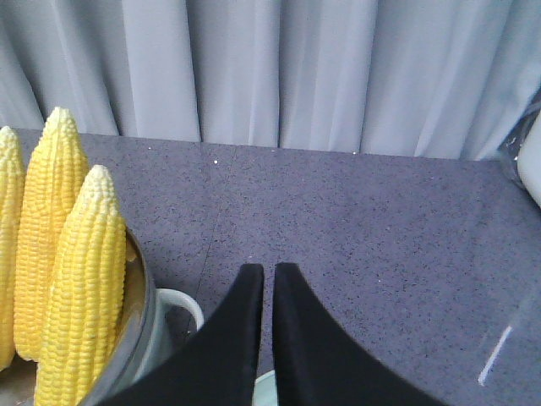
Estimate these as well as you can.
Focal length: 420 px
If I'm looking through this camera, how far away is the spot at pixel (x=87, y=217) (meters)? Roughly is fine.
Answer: Its depth is about 0.27 m.
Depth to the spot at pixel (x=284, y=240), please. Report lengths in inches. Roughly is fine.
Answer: 20 in or so.
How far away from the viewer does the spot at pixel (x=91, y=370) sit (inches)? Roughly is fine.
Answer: Its depth is about 10 in.
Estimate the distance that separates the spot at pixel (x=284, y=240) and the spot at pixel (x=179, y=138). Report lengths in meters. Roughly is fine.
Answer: Somewhere around 0.27 m.
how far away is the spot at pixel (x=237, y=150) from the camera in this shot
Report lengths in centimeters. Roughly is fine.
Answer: It's 66 cm away.
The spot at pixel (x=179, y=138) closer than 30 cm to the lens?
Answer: No.
